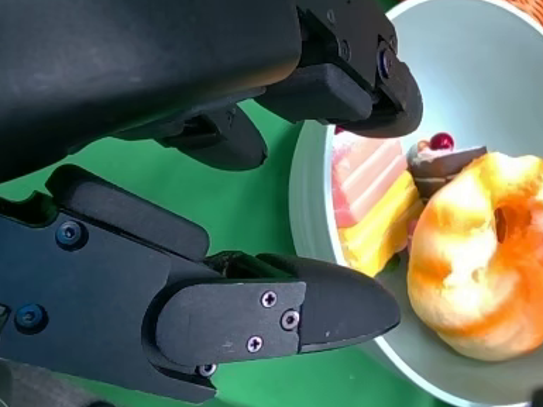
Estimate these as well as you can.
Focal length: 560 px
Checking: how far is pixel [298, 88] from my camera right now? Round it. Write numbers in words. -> Six inches.
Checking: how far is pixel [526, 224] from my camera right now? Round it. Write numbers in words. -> Ten inches.
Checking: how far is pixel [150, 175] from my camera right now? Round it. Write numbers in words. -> Eleven inches.
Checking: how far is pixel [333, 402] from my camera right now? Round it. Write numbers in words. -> Twelve inches.
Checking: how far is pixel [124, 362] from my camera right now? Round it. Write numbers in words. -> Four inches.
